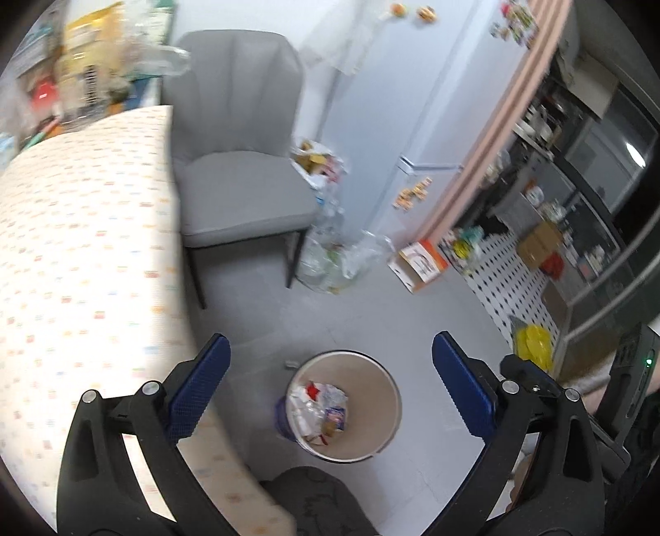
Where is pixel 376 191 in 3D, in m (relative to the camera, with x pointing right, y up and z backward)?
(0.186, 0.288, -0.963)

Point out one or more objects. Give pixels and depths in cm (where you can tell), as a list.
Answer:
- round beige waste bin [380, 425]: 48.6 cm
- dotted cloth [83, 248]
- grey chair [235, 165]: 75.5 cm
- orange-white box [421, 264]: 122.2 cm

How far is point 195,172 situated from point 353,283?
31.99 inches

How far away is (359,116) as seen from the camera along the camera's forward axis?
0.886 metres

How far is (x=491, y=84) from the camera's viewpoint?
1.989 ft

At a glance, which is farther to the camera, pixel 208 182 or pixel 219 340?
pixel 208 182

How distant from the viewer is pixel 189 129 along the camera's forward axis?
642 millimetres

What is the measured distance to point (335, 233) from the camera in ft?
3.737

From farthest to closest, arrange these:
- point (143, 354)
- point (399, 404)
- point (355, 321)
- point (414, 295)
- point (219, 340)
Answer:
point (414, 295) > point (355, 321) > point (399, 404) > point (143, 354) > point (219, 340)

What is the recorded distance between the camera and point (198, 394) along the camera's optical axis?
0.074 m

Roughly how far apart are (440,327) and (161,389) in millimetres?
1282

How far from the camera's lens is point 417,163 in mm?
791

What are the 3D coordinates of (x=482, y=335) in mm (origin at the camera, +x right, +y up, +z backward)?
(859, -402, -1202)

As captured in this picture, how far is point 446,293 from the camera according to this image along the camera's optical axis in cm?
131.0

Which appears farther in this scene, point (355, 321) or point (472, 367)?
point (355, 321)

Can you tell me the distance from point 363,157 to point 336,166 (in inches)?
5.83

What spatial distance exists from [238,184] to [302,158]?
1.385 feet

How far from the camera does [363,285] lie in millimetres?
1174
